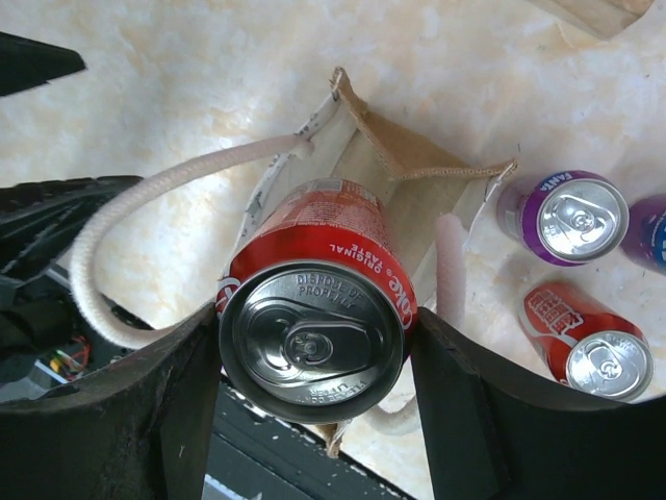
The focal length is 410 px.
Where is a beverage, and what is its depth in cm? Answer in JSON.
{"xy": [643, 244], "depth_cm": 31.3}
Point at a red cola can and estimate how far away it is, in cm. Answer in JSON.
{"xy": [315, 304], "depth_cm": 11.3}
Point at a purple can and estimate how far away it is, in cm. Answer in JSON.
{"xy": [569, 216], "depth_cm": 25.8}
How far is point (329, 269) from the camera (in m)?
0.111
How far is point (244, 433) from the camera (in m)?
0.464
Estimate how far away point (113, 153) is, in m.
0.433
